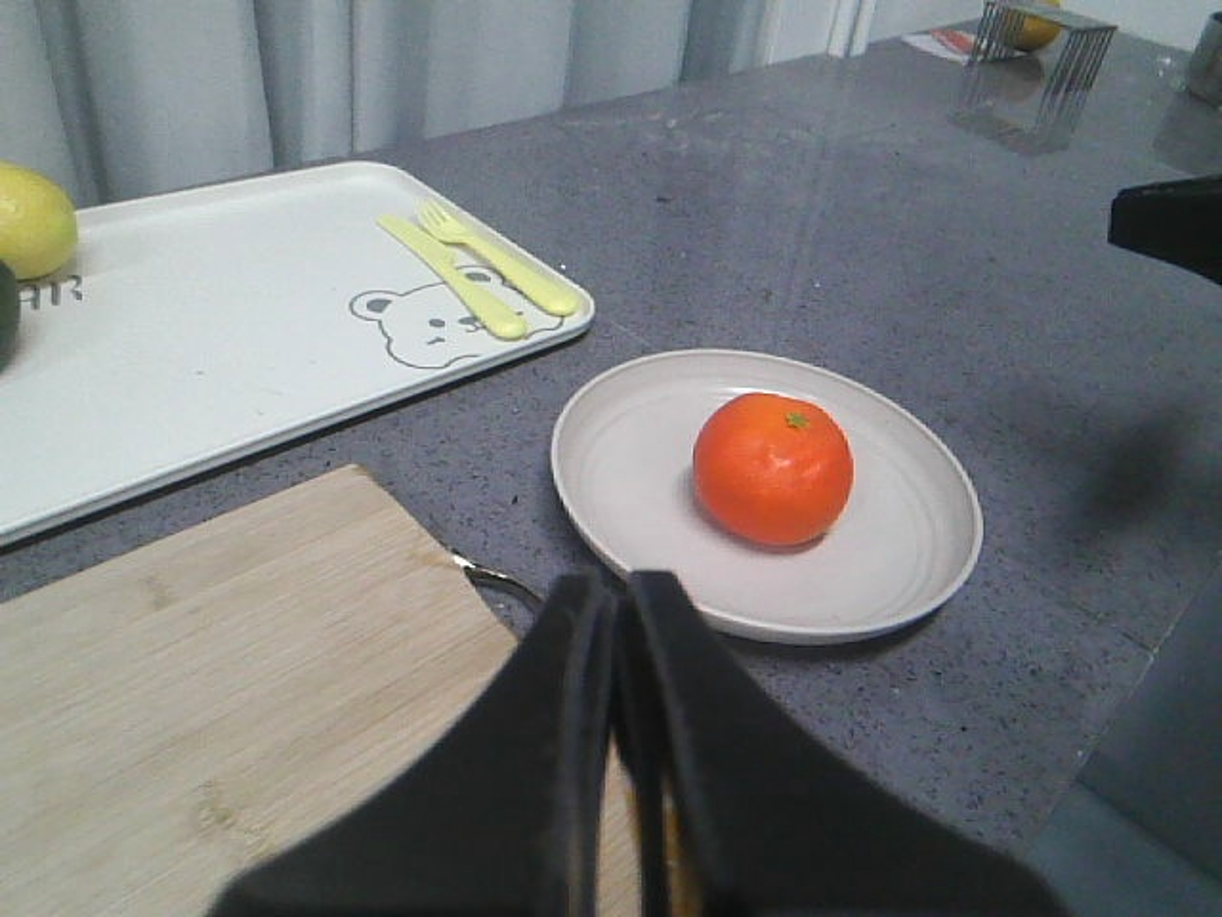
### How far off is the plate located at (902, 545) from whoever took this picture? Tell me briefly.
About 17.3 in from the camera.

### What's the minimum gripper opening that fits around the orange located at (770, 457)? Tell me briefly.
roughly 2.8 in

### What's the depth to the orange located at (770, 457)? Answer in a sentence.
It's roughly 15.8 in from the lens.

